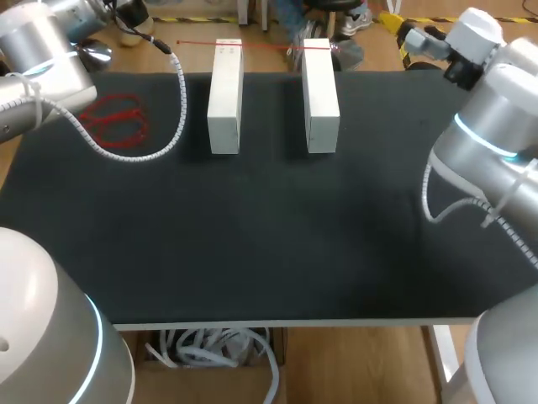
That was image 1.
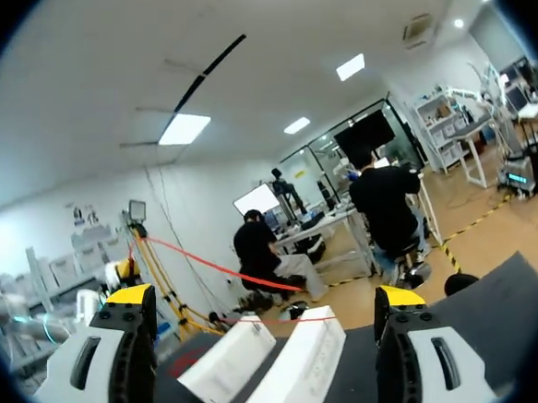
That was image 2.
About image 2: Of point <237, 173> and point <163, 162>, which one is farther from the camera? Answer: point <237, 173>
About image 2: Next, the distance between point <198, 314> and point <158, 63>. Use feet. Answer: 8.6 feet
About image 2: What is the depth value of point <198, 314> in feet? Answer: 6.2 feet
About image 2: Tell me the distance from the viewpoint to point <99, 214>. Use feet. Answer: 5.8 feet
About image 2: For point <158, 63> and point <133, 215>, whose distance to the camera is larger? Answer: point <133, 215>
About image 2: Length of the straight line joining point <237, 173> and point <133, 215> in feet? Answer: 10.1 feet
